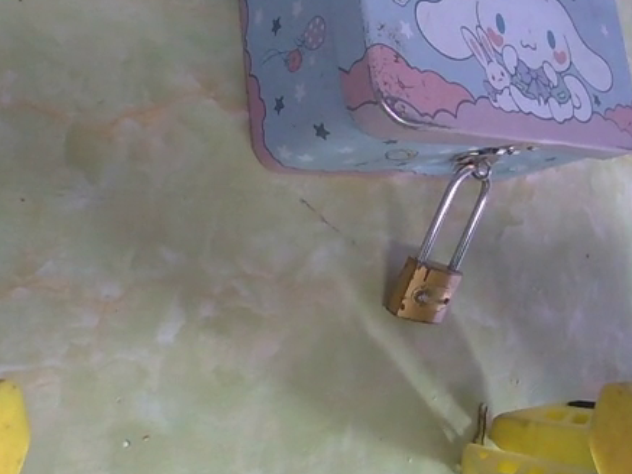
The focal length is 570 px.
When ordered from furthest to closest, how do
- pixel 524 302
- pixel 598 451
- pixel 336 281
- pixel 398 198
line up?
1. pixel 524 302
2. pixel 398 198
3. pixel 336 281
4. pixel 598 451

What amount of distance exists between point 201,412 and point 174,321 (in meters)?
0.03

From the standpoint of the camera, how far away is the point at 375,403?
0.24m

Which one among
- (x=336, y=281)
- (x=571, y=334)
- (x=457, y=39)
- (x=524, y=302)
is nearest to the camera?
(x=457, y=39)

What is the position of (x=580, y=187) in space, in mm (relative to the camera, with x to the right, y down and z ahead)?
(174, -33, 375)

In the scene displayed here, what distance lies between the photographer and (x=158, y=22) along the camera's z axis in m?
0.21

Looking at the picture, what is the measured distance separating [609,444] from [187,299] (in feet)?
0.47

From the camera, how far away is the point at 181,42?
0.21 metres

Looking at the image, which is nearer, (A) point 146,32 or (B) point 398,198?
(A) point 146,32

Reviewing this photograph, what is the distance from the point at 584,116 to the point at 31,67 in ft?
0.71

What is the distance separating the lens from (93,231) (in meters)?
0.18

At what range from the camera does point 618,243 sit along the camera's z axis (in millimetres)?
392

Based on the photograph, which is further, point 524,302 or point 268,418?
point 524,302

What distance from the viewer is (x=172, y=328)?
0.20 metres

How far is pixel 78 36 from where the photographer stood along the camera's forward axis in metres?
0.19

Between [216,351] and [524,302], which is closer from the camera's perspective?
[216,351]

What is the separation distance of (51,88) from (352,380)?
159 millimetres

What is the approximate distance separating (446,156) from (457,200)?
0.221ft

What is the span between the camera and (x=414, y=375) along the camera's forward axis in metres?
0.26

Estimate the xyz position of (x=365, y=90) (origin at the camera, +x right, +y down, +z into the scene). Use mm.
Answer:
(15, -45, 170)

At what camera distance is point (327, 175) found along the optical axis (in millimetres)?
247

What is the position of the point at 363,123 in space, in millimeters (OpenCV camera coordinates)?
(15, -36, 177)

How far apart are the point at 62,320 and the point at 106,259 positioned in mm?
23
